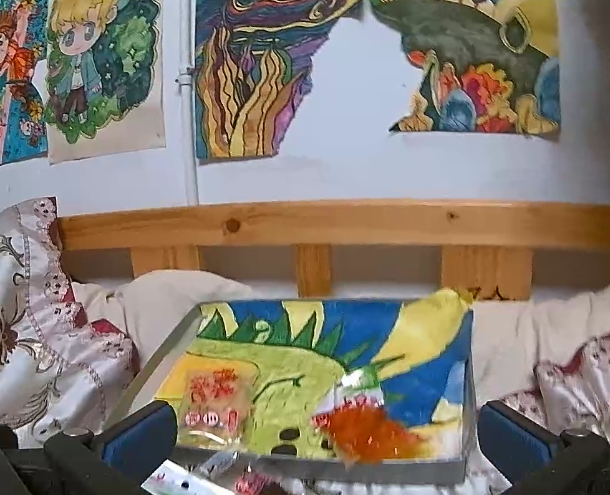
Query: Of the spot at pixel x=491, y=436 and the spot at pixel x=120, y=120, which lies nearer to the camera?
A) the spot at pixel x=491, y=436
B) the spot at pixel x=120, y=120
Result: A
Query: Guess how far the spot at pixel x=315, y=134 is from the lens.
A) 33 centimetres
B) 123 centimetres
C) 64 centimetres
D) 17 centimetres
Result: C
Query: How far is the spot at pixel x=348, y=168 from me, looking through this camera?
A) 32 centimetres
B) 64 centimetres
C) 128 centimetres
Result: B
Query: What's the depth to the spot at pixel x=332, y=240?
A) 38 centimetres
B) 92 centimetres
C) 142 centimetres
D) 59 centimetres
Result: D
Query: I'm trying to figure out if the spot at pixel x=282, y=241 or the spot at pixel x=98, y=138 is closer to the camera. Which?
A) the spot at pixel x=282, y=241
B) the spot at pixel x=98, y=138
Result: A
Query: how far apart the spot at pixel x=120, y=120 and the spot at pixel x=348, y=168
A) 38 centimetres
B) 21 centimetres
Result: A
